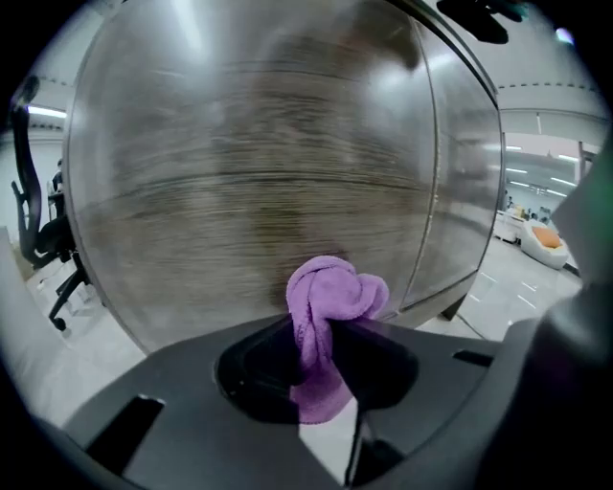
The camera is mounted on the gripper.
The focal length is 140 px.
Q1. What's the range from the camera to the wooden cabinet door at <240, 172> in m? Digits only.
A1. 0.084

Q2. What's the range from the camera to the purple cloth at <334, 292> in m? Digits only.
A2. 0.091

Q3. What's the range from the camera to the surface at <388, 195> in m? Digits only.
A3. 0.118

Q4. What's the range from the camera to the surface at <192, 278> in m? Digits only.
A4. 0.098

Q5. What's the range from the camera to the surface at <315, 211> in m? Digits only.
A5. 0.107

